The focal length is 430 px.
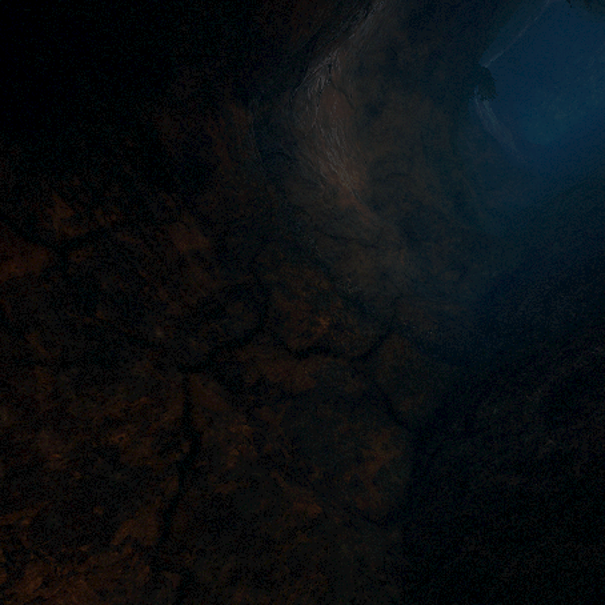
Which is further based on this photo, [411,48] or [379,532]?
[411,48]

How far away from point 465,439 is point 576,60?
24.9 metres

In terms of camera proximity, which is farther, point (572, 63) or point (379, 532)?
point (572, 63)

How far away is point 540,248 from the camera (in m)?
8.23

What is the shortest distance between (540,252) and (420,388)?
15.6 ft

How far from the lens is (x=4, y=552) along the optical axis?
2.89 metres

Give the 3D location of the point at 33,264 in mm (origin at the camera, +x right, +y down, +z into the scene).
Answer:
(-2040, -266, 3521)

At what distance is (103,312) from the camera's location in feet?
13.0

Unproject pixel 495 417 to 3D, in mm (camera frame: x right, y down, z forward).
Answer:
(2001, 1197, 4152)

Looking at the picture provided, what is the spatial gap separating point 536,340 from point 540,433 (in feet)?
6.46

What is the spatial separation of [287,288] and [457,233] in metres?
5.02

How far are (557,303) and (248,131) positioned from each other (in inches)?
183

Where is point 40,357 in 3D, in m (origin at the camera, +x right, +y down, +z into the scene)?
(-1.99, 0.45, 3.43)

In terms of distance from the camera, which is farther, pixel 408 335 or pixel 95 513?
pixel 408 335

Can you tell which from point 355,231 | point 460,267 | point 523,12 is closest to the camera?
point 355,231

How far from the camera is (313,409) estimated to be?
476 centimetres

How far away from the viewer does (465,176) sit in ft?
39.7

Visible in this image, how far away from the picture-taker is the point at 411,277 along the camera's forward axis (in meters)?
7.58

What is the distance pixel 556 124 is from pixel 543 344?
23.5 m

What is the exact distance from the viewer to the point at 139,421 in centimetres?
367

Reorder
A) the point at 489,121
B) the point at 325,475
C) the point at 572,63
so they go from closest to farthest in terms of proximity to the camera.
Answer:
1. the point at 325,475
2. the point at 489,121
3. the point at 572,63

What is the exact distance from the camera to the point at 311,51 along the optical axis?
559cm

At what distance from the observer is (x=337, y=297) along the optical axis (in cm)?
604
